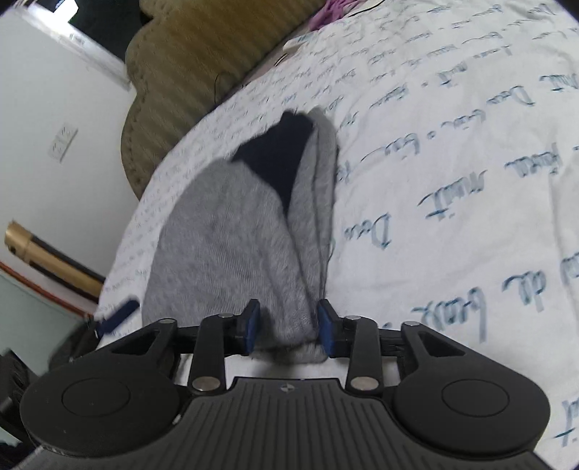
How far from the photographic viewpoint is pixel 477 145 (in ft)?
0.43

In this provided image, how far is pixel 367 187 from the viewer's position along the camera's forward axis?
18.6 centimetres

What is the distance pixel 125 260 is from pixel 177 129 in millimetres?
679

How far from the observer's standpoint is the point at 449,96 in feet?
0.54

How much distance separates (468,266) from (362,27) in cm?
48.8

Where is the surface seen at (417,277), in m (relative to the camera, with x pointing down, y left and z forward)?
(0.018, -0.068, 0.128)

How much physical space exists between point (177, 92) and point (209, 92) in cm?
14.6

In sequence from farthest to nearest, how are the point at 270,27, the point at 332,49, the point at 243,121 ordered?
1. the point at 270,27
2. the point at 243,121
3. the point at 332,49

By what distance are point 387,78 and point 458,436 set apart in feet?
0.99

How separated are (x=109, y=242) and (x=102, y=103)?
654 millimetres

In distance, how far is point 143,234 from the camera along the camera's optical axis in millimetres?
602

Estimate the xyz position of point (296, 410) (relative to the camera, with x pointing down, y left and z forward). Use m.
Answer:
(0.036, -0.002, 0.050)

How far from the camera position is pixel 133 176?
3.350ft

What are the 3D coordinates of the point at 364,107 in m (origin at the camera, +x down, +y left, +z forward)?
(-0.132, -0.076, 0.233)

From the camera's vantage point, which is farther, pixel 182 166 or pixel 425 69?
pixel 182 166

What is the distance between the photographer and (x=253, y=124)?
0.44 metres

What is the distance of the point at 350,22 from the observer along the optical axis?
0.43 m

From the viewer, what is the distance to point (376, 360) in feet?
0.22

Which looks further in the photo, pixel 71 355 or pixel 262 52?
pixel 262 52

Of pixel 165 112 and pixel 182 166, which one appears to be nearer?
pixel 182 166

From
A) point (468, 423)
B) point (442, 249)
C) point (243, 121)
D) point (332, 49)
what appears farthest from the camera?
point (243, 121)

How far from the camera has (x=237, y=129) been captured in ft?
1.59

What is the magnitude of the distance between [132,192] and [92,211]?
0.22m
